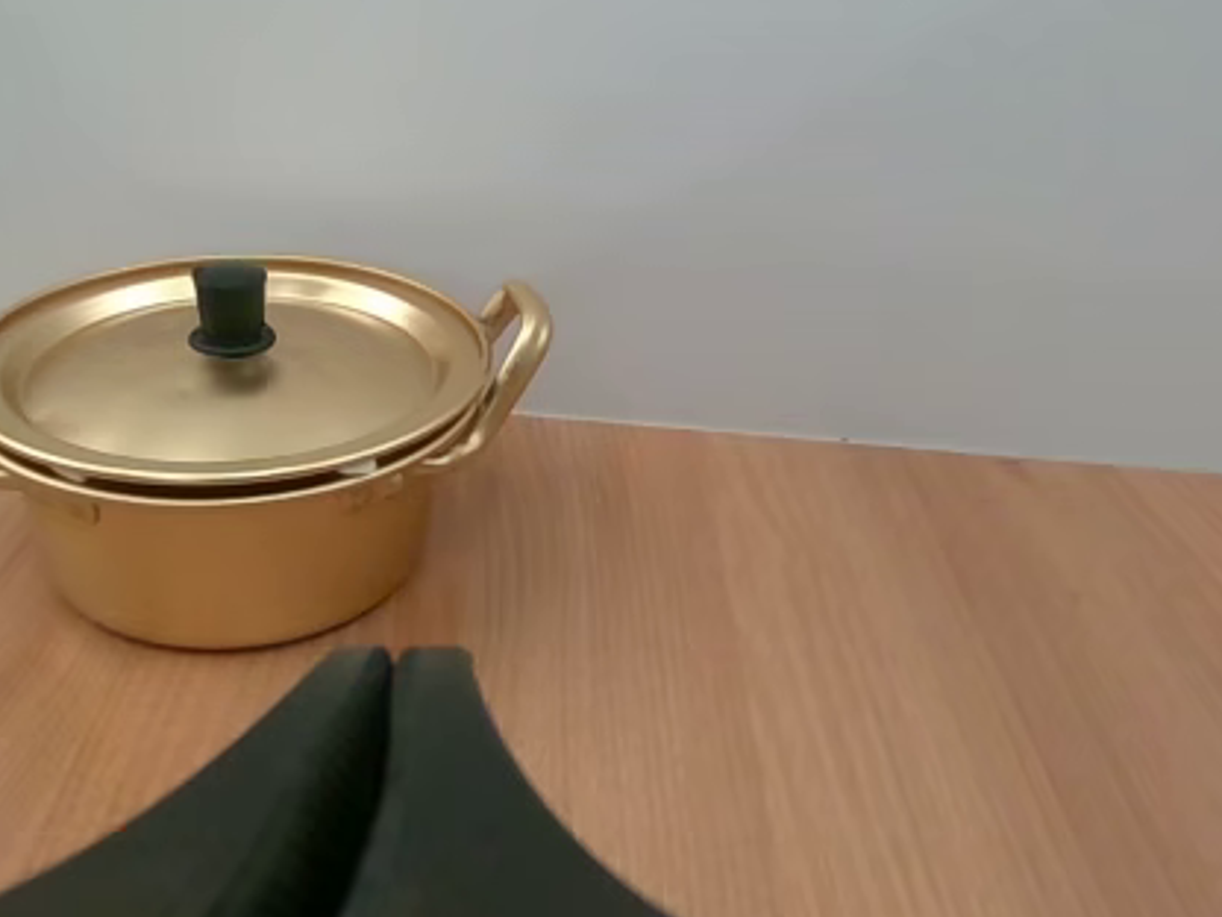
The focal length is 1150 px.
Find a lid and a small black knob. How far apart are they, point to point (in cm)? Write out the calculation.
Lid: pixel (271, 365), depth ≈ 36.2 cm
Small black knob: pixel (230, 289), depth ≈ 35.2 cm
Gap in the image plane ≈ 2.5 cm
Depth gap = 36.2 - 35.2 = 1.0 cm
Distance = sqrt(gap in the image plane^2 + depth gap^2) = sqrt(2.5^2 + 1.0^2) = 2.7 cm
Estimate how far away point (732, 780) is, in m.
0.320
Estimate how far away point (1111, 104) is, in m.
0.432
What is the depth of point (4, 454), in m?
0.315
